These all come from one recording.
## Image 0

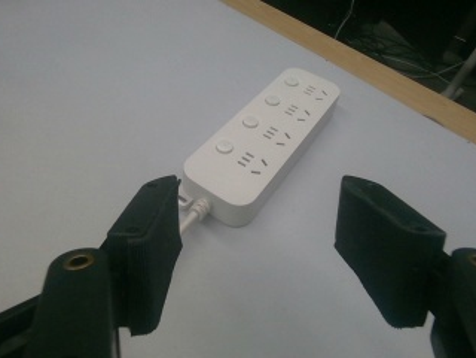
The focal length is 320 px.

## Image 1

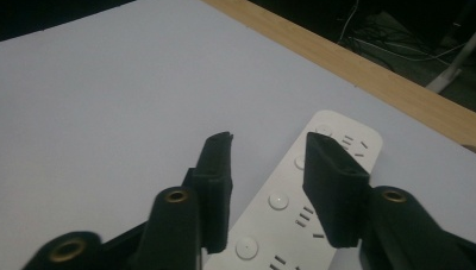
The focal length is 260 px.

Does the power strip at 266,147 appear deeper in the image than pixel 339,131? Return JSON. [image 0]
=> {"estimate": false}
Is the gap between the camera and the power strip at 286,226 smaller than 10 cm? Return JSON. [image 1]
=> {"estimate": false}
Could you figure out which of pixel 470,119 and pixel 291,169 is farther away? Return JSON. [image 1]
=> {"estimate": "pixel 470,119"}
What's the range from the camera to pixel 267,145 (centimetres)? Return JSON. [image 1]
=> {"estimate_cm": 26.9}
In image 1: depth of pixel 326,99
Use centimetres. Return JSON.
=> {"estimate_cm": 31.7}
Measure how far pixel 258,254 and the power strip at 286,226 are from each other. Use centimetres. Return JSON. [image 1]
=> {"estimate_cm": 2.8}
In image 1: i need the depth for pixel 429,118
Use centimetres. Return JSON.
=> {"estimate_cm": 32.5}
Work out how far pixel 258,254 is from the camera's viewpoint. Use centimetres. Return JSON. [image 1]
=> {"estimate_cm": 17.0}
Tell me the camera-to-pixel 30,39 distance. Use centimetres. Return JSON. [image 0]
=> {"estimate_cm": 40.7}
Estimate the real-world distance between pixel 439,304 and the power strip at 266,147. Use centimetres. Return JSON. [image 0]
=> {"estimate_cm": 22.5}
